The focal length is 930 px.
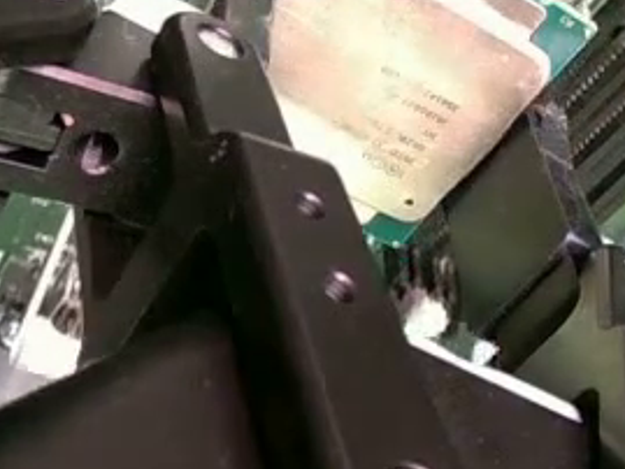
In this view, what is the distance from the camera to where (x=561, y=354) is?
118mm

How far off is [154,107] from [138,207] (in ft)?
0.042

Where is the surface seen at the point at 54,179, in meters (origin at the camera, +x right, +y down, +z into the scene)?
(-0.030, -0.006, 0.108)

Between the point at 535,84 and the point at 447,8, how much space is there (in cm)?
2.0

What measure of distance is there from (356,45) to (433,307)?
0.089 m

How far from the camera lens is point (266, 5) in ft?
0.445

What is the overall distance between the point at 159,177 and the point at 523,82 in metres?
0.065

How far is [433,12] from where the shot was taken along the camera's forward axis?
0.458ft

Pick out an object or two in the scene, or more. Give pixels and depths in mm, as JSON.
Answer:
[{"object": "cpu", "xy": [400, 52], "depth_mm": 143}]

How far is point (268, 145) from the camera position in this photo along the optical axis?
0.317 ft

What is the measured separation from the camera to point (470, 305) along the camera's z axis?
0.147 m

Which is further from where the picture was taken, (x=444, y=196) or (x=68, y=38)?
(x=444, y=196)

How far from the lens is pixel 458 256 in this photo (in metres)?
0.155

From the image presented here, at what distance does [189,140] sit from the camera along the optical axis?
0.339 ft

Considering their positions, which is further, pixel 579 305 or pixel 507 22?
pixel 507 22

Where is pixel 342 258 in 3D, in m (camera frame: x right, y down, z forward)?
(0.003, 0.002, 0.087)

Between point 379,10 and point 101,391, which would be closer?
point 101,391

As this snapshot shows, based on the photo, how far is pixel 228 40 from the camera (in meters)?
0.120
